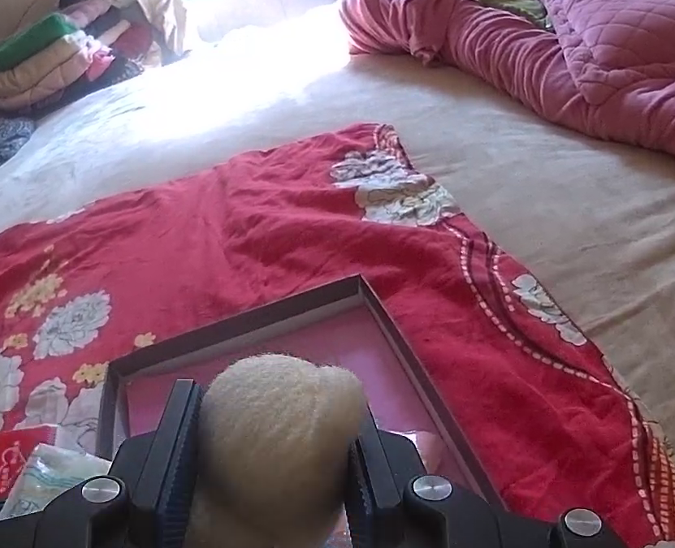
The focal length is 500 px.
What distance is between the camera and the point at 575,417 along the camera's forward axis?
0.921ft

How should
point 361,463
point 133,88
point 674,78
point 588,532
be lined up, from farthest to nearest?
point 133,88
point 674,78
point 361,463
point 588,532

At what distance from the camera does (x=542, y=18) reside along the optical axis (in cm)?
79.5

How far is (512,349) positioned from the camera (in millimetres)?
341

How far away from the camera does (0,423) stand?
382 mm

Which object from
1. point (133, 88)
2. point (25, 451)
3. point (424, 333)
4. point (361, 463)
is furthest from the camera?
point (133, 88)

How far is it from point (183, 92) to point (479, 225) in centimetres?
103.0

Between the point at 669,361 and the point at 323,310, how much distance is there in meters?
0.28

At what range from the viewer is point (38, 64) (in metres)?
1.59

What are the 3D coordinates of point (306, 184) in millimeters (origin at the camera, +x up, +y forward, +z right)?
(112, 626, -38)

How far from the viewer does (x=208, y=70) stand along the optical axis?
1392 mm

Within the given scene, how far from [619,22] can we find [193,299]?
2.166 feet

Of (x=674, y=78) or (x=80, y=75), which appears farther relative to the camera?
(x=80, y=75)

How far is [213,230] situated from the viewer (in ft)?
1.89

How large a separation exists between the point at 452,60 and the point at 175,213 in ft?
1.95

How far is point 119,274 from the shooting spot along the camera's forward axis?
1.841ft

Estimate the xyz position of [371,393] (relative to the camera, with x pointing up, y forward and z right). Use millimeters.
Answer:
(-83, 345, 25)

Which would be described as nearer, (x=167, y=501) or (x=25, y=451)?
(x=167, y=501)

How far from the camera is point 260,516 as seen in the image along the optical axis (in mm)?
88

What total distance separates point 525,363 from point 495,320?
4.5 cm

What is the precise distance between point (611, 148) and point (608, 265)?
9.39 inches

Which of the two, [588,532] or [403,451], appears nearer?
[588,532]

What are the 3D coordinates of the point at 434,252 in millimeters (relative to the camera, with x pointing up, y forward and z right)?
(19, 429, 85)
